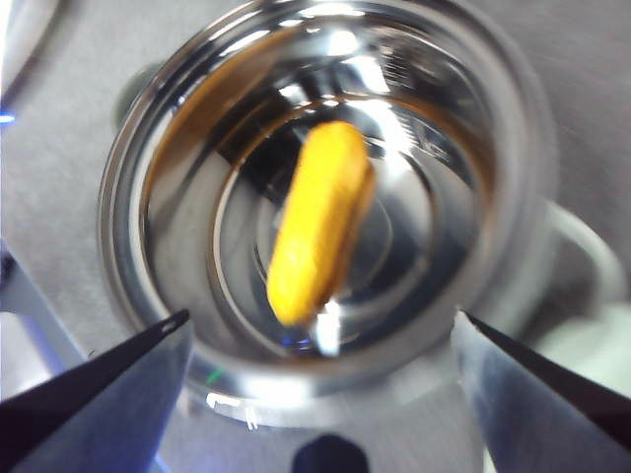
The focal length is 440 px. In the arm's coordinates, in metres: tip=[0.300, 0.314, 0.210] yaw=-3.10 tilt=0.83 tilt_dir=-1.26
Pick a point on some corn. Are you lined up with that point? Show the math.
Corn: pixel (331, 187)
Where the gripper would land if lowered vertically: (362, 354)
Offset right in the picture ~ -0.025 m
Offset up in the picture ~ 0.108 m
Picture right, in the arm's axes = (cos(yaw), sin(yaw)) = (cos(-3.10), sin(-3.10)) = (-0.999, -0.042)
Picture up, in the arm's axes = (-sin(yaw), cos(yaw)) = (0.042, -0.999)
Move = offset right * picture right + offset up * picture up = -0.025 * (-0.999, -0.042) + 0.108 * (0.042, -0.999) = (0.030, -0.107) m
Target = tip + move = (0.300, 0.314) + (0.030, -0.107) = (0.330, 0.207) m
Length of the move = sqrt(0.030**2 + (-0.107)**2) = 0.111 m
Lined up (within 0.02 m)? 0.111 >= 0.02, so no
